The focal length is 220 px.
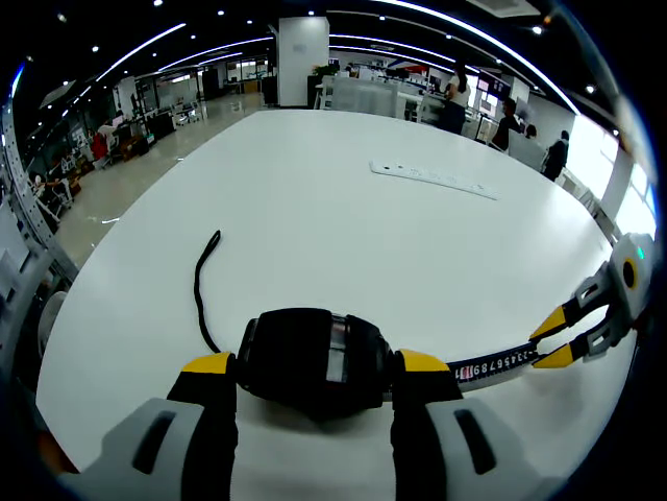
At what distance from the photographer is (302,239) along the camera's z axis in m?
0.242

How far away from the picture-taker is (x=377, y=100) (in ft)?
3.872

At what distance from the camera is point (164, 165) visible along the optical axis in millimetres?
2109

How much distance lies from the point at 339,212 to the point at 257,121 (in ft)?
1.941

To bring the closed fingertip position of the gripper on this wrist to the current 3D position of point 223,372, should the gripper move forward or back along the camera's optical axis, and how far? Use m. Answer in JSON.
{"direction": "back", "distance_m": 0.035}

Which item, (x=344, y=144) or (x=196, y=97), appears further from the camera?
(x=196, y=97)

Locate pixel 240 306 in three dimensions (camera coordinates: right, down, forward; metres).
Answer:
(-0.075, 0.046, 0.182)

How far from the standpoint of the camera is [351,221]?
0.268m

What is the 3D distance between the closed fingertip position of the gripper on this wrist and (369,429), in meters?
0.071

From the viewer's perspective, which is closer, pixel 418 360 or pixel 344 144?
pixel 418 360

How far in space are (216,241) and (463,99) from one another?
313.2cm

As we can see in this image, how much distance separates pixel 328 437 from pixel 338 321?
3.96 inches

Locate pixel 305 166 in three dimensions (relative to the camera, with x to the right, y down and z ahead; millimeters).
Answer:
(-34, -157, 370)

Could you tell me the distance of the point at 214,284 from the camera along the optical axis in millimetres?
195

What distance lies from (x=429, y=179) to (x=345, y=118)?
47.5 centimetres

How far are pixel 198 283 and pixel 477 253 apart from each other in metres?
0.334

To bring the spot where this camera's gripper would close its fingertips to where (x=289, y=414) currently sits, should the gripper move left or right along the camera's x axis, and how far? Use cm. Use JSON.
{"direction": "left", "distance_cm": 2.9}

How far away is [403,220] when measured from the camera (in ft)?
0.903

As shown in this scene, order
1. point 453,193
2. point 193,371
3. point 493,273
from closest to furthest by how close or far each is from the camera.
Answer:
point 193,371
point 493,273
point 453,193

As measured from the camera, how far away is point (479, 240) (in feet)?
0.857

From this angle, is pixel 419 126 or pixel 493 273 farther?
pixel 419 126

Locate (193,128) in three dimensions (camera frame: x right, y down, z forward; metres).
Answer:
(-2.595, -2.474, 3.247)

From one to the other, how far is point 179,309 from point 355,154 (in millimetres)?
414

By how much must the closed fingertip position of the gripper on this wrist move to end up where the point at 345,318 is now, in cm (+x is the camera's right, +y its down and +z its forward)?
(0.5, -3.0, -2.3)

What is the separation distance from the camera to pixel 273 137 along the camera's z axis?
493 millimetres

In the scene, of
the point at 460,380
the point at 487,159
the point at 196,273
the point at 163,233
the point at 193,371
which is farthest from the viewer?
the point at 487,159

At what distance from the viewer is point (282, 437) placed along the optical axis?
0.364 ft
